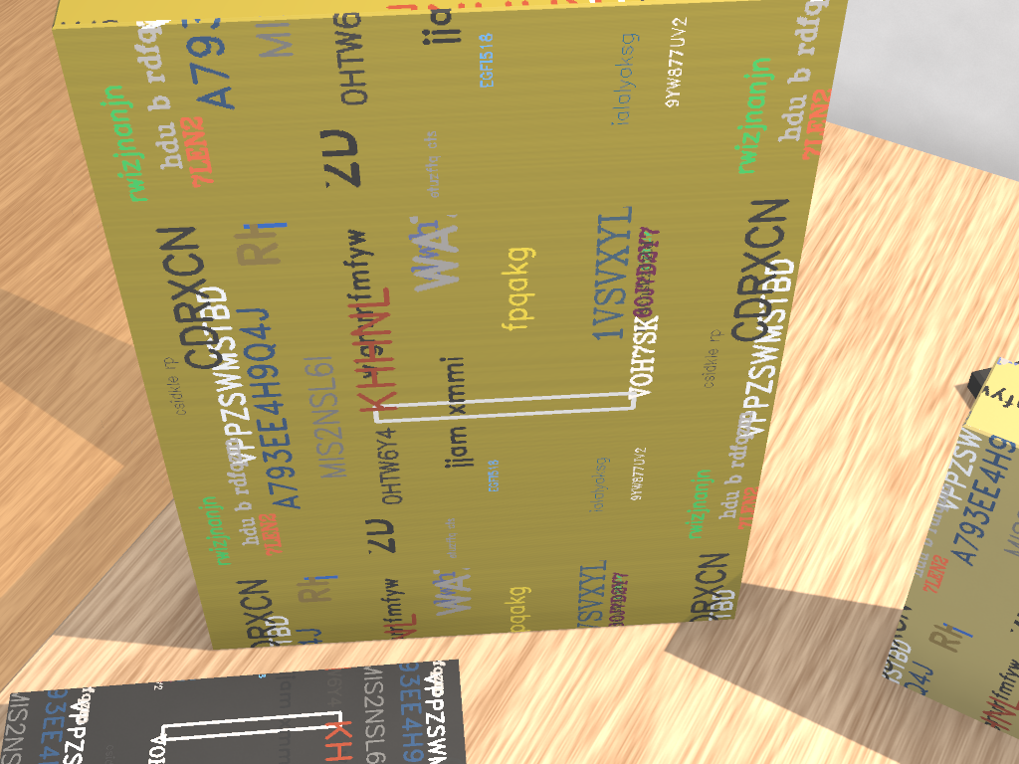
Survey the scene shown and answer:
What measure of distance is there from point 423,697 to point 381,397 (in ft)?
0.456

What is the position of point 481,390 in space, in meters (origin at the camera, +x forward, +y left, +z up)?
(0.513, 0.009, -0.003)

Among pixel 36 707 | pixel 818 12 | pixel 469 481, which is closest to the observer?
pixel 818 12

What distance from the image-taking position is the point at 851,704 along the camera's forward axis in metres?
0.597

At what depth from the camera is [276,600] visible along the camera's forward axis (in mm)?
593

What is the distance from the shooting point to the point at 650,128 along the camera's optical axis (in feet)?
1.436

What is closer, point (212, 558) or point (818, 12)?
point (818, 12)

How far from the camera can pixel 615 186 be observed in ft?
1.484

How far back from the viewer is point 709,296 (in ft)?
1.602

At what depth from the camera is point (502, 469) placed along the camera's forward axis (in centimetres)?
54.4

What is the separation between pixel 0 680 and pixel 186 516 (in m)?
1.130

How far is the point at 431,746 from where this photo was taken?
574mm

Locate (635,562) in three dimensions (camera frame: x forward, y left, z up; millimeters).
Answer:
(591, -49, -70)

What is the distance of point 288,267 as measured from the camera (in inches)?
18.38

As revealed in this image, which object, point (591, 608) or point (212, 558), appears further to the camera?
point (591, 608)

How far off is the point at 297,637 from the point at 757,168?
279mm

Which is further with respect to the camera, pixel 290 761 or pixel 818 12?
pixel 290 761

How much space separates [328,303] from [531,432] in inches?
3.63

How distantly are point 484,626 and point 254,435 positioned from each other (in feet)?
0.475

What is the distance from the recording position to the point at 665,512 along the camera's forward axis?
569mm

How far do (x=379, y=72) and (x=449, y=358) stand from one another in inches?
4.52

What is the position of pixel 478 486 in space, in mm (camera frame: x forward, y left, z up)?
(550, 11, -38)

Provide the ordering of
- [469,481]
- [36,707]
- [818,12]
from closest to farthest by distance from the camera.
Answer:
[818,12] < [469,481] < [36,707]
